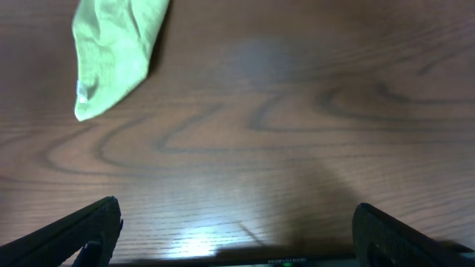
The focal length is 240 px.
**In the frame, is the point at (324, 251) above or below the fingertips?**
Below

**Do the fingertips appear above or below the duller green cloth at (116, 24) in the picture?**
Below

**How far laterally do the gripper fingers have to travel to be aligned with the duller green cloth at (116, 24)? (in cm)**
Left 16.1 centimetres

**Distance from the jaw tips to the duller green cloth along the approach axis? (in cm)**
27.7 centimetres

